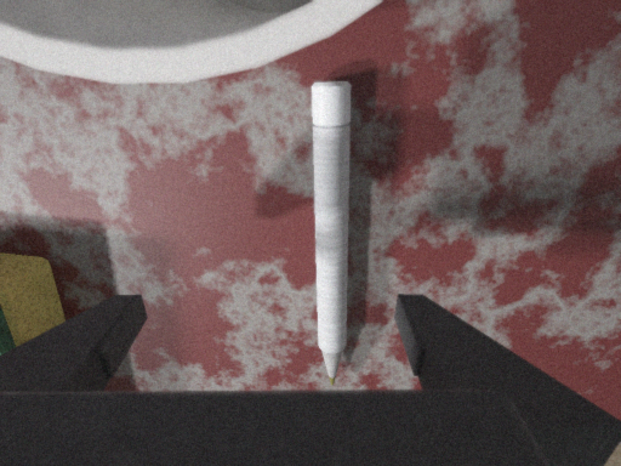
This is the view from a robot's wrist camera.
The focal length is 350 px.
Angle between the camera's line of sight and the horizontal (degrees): 65
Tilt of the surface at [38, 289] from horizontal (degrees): 90
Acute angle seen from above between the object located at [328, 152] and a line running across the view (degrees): 88
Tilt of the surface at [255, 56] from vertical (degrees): 90
